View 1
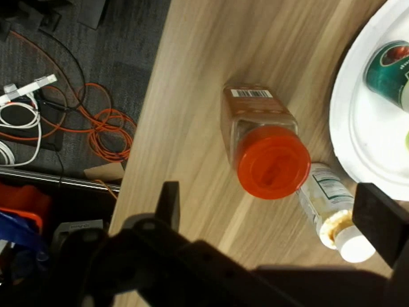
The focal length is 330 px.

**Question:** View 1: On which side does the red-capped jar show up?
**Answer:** right

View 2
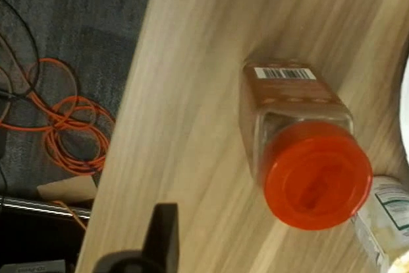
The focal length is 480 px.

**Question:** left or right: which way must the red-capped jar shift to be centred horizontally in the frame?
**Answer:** left

